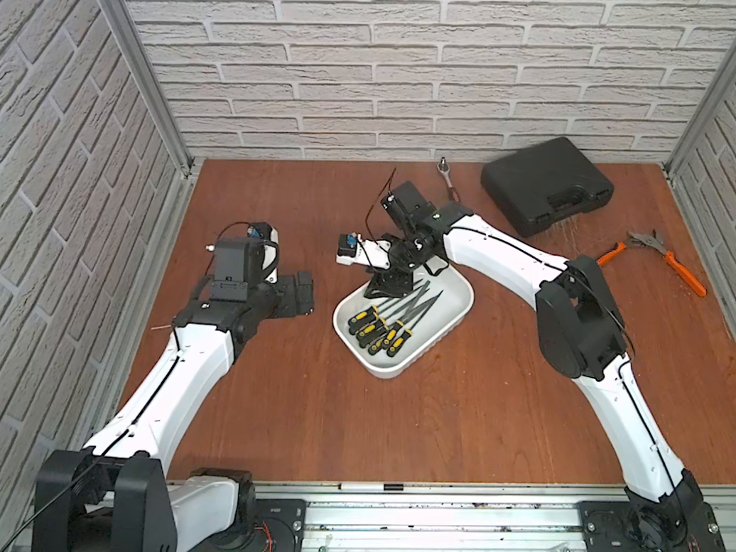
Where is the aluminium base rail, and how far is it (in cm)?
(446, 548), 75.2 cm
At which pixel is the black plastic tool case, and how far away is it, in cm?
(536, 188), 113.9 cm
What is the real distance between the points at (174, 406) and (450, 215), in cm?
43.7
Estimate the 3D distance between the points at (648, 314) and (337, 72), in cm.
78.8
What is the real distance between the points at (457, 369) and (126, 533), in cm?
60.3
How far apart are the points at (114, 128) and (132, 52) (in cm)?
15.8
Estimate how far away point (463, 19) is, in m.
0.987
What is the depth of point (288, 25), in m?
1.002
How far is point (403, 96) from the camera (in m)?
1.130
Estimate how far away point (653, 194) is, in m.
1.181
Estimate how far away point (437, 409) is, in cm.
87.3
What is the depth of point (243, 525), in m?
0.676
